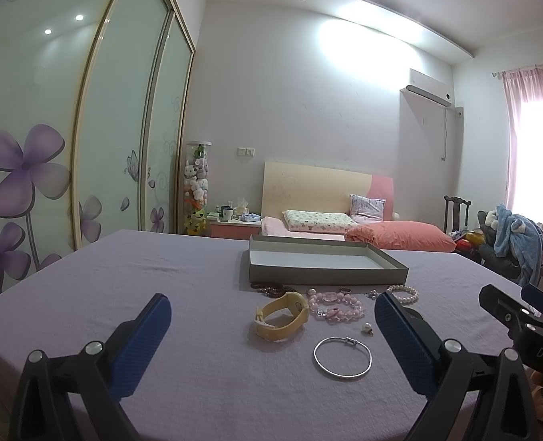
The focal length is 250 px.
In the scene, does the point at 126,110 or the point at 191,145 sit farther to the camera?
the point at 191,145

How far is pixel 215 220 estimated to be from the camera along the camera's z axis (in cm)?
216.6

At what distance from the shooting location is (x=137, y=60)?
1.126m

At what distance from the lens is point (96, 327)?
0.746 feet

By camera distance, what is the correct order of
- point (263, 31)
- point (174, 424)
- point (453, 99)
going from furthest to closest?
point (453, 99) > point (263, 31) > point (174, 424)

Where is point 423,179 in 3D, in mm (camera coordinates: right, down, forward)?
(1910, -535, 2642)

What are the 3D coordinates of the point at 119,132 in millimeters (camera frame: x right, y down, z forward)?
(-872, -515, 1150)

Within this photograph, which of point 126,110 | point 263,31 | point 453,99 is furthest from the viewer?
point 453,99

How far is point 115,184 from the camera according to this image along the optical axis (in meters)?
1.191

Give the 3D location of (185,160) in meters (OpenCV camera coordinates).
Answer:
(-0.876, -0.610, 2.341)

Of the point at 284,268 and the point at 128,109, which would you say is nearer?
the point at 284,268

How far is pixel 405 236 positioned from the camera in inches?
54.60

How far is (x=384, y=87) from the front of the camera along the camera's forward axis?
7.891 feet

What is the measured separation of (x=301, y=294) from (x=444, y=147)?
336.1 centimetres

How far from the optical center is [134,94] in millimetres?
1224

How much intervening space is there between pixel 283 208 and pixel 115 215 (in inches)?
64.27

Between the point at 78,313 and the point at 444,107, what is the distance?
3869 mm

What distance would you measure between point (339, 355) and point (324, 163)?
243.7cm

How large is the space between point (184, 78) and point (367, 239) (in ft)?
7.372

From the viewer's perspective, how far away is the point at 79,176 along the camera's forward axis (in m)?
0.828

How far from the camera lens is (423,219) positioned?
2.725 meters

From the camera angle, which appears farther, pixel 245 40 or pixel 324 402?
pixel 245 40

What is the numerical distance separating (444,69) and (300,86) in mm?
2351
